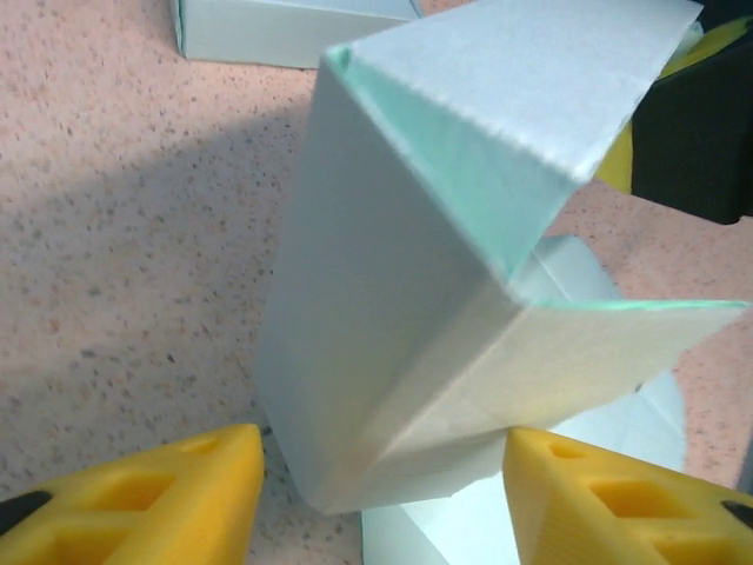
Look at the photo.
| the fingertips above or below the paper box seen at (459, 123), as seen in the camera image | below |
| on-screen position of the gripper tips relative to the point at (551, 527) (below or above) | above |
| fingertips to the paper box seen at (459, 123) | 6.5 centimetres |
